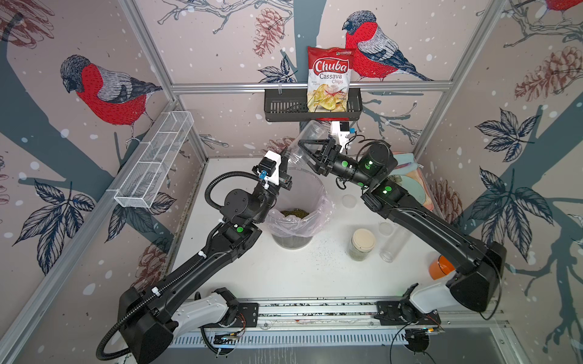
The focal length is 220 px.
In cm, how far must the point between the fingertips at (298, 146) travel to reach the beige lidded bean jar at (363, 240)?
42.2
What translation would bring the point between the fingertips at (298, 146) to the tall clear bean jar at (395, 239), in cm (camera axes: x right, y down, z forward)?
40.3, 34.2, 33.7
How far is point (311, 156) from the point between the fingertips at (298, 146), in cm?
6.8
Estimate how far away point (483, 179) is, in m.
0.823
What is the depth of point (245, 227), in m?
0.500
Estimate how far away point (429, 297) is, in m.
0.573
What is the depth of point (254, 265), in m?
0.862
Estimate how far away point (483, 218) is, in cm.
82.7
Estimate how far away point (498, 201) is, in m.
0.763
